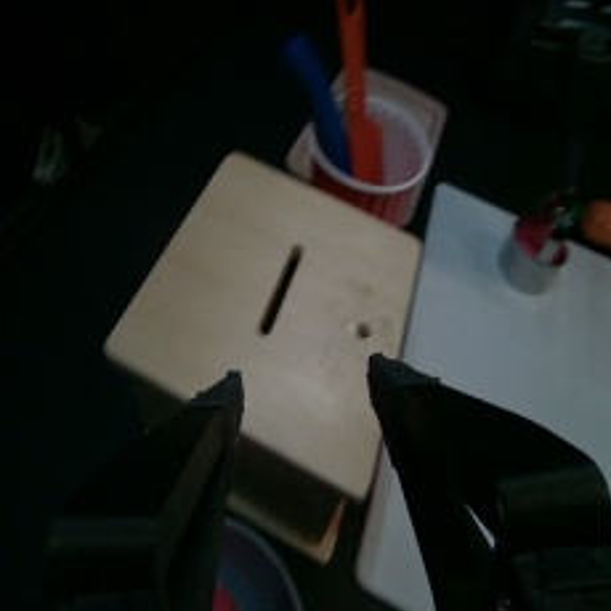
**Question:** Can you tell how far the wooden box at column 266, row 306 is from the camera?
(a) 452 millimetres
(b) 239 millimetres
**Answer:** b

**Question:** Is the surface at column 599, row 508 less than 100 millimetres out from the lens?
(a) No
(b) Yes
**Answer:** b

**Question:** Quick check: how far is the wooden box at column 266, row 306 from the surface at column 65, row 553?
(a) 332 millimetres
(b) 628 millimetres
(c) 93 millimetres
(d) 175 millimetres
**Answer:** d

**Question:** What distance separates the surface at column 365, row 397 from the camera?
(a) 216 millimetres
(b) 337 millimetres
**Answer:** a

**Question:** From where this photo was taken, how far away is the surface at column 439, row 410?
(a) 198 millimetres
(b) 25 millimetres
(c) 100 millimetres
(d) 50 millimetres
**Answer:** c

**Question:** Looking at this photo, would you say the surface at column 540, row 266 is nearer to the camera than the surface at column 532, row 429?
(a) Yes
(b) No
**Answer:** b

